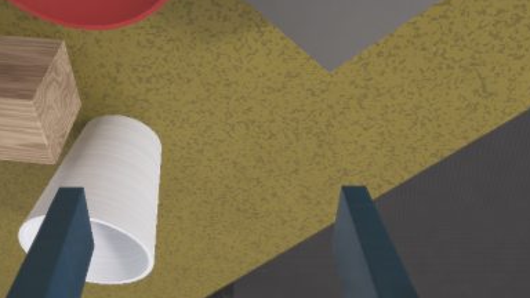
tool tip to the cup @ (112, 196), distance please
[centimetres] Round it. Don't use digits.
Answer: nineteen centimetres
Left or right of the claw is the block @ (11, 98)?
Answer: left
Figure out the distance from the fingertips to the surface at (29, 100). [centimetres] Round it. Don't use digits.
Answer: eighteen centimetres
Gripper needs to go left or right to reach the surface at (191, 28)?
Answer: left
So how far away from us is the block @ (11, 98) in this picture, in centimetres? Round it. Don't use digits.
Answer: twenty-eight centimetres
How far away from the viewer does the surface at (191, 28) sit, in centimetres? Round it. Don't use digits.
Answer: thirty centimetres
